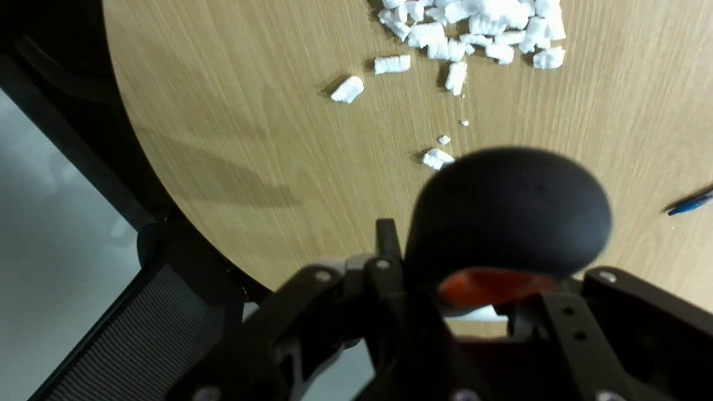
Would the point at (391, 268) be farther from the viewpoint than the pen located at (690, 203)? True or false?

false

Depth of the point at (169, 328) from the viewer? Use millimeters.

717

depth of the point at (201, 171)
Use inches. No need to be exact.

19

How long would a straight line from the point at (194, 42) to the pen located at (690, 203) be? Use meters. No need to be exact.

0.56

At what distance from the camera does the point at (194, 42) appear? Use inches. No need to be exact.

15

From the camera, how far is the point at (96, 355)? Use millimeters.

591

